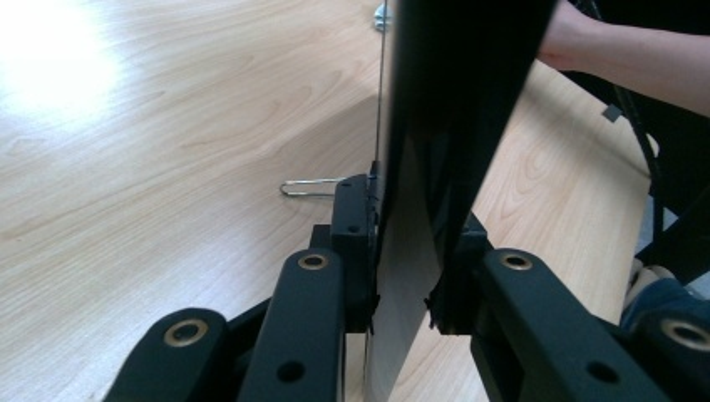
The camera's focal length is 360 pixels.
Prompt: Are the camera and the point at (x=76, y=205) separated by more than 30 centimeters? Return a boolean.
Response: false

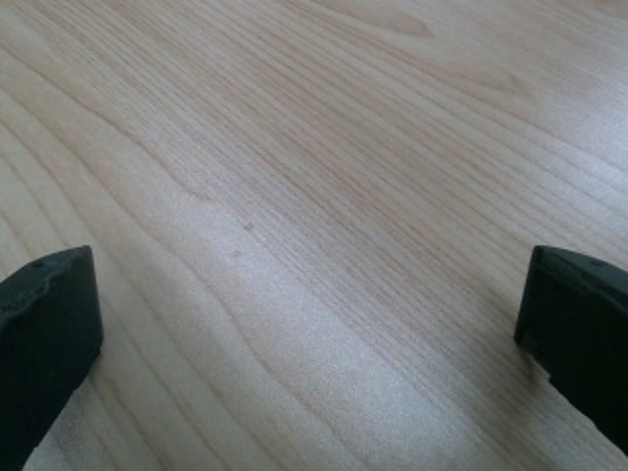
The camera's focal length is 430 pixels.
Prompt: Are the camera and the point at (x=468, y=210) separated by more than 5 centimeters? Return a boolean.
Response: true

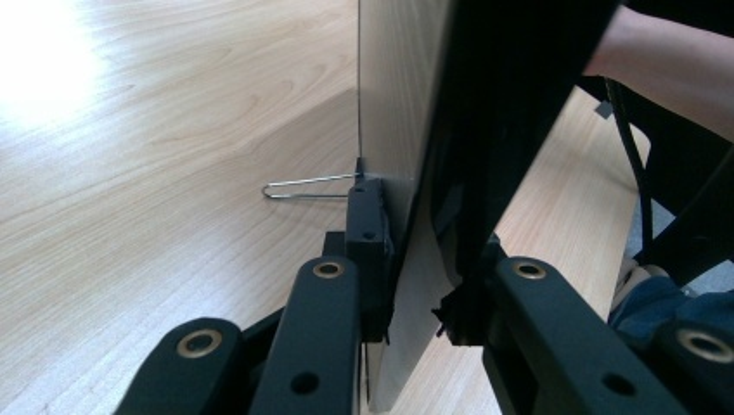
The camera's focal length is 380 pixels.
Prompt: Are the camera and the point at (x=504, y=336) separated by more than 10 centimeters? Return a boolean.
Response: false

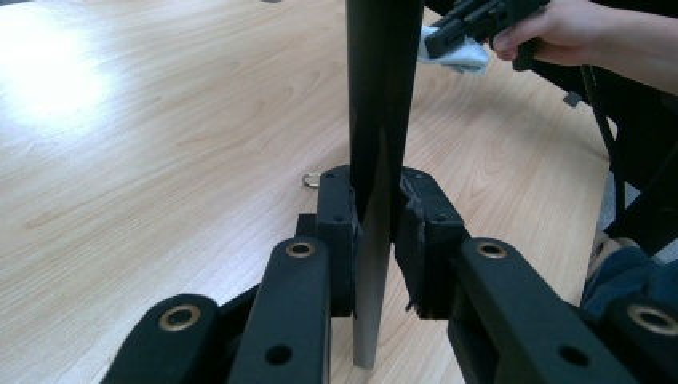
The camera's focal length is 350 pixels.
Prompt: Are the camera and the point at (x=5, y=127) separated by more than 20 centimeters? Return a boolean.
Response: true

